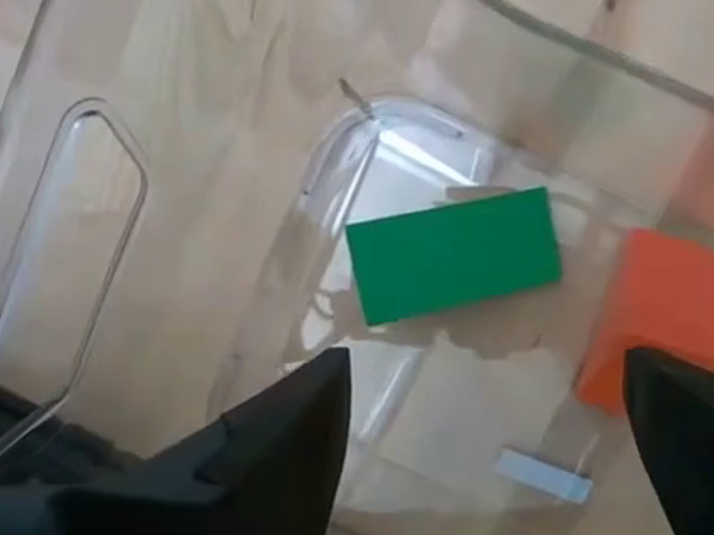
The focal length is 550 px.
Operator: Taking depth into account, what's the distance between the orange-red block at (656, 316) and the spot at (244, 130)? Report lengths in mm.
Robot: 145 mm
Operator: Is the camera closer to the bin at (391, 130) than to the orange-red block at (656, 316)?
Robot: nope
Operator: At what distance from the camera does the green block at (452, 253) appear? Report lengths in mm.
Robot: 165 mm
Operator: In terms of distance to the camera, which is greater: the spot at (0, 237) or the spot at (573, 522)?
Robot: the spot at (0, 237)
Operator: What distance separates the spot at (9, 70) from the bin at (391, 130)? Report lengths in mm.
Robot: 137 mm
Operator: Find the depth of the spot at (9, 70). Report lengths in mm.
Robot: 211 mm
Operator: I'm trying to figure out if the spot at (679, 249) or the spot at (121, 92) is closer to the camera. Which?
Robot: the spot at (679, 249)
